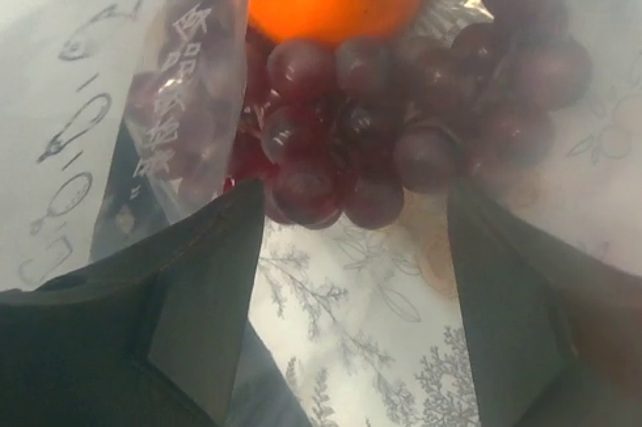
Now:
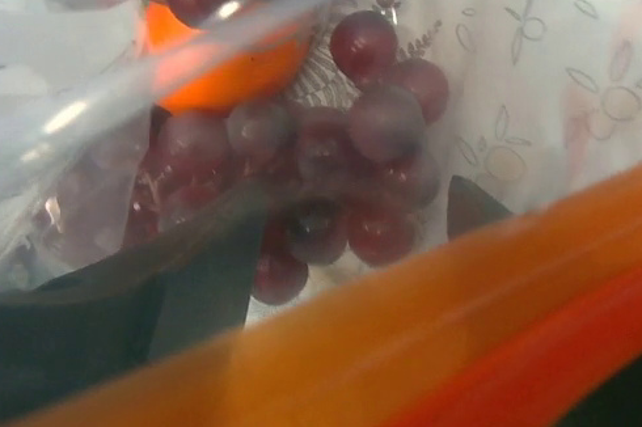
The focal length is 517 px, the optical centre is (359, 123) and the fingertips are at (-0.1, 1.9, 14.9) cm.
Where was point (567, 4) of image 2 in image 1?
out of view
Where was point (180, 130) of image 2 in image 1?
[289, 56]
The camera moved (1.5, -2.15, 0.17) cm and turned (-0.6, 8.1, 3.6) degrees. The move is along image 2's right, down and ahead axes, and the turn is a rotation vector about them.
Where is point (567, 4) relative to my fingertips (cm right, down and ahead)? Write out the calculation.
In image 1: out of view, so can't triangulate
Depth by eye ≈ 14.5 cm
Right of the camera = (x − centre x) × depth ÷ focal length = (567 − 359) × 14.5 ÷ 517 = 5.8 cm
Down from the camera = (y − centre y) × depth ÷ focal length = (4 − 123) × 14.5 ÷ 517 = -3.3 cm
From the fingertips = (right, down, depth) − fingertips = (5.8, -3.3, 14.5) − (-0.1, 1.9, 14.9) = (5.9, -5.2, -0.4) cm
Between the fingers? no
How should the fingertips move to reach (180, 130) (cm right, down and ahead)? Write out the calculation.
In image 1: (289, 56)
Lens distortion: small
With the camera's turn undone = (289, 56) rotated by (0.6, -8.1, -3.6) degrees = (208, 55)
Parallax in y = 55 − 130 = -75 px
Pixels from centre = 55 − 123 = -68 px
Depth = (focal length × move down − pixels from centre × move ahead) ÷ parallax = (517 × (-2.15) − (-68) × 0.17) ÷ (-75) = (-1111.55 − (-11.56)) ÷ (-75) = -1099.99 ÷ (-75) = 14.7 cm
Right of the camera = (x − centre x) × depth ÷ focal length = (180 − 359) × 14.7 ÷ 517 = -5.1 cm
Down from the camera = (y − centre y) × depth ÷ focal length = (130 − 123) × 14.7 ÷ 517 = 0.2 cm
From the fingertips = (right, down, depth) − fingertips = (-5.1, 0.2, 14.7) − (-0.1, 1.9, 14.9) = (-5.0, -1.7, -0.2) cm
Between the fingers? maybe
